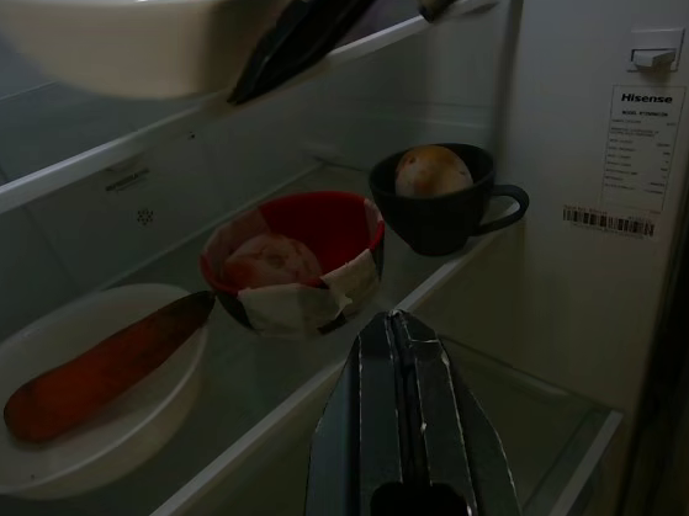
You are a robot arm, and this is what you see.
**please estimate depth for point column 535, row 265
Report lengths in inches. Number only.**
17.3

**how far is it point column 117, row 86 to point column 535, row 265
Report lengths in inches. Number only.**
14.3

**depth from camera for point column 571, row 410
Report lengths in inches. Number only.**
18.7

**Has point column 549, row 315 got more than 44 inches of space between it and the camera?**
No

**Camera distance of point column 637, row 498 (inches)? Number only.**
19.6

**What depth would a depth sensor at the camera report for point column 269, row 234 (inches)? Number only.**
14.3

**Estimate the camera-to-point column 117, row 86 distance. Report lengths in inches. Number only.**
7.9

